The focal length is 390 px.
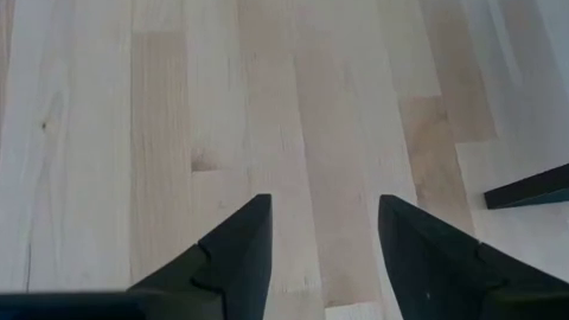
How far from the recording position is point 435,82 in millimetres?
365

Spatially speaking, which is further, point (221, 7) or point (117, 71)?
point (221, 7)

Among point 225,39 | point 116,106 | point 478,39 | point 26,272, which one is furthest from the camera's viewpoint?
point 478,39

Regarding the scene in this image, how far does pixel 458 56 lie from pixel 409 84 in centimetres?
6.6

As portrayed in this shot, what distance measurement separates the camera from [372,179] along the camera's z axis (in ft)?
1.084

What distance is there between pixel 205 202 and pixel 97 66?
0.147m

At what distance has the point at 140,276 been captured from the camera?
286mm

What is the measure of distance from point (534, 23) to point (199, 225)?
40.3cm

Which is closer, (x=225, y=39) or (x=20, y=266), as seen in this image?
(x=20, y=266)

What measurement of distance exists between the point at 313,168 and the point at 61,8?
25.8 centimetres

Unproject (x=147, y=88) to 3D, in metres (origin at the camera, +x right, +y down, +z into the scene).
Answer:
(-0.115, -0.060, 0.324)

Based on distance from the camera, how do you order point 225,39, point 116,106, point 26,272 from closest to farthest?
1. point 26,272
2. point 116,106
3. point 225,39

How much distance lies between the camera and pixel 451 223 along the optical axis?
0.330 m

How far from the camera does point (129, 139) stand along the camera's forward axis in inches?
12.25

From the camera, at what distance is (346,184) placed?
326 millimetres

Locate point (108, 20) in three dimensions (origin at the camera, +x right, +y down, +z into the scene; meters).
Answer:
(-0.154, -0.122, 0.335)

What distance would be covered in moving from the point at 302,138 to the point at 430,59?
0.156 meters

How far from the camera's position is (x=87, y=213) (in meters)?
0.292

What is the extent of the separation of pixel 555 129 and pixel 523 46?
0.306 ft

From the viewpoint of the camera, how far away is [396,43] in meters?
0.371

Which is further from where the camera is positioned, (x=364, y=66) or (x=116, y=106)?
(x=364, y=66)

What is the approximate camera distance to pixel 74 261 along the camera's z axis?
28.3 centimetres

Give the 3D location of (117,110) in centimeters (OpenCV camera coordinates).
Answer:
(-13.6, -4.0, 31.6)
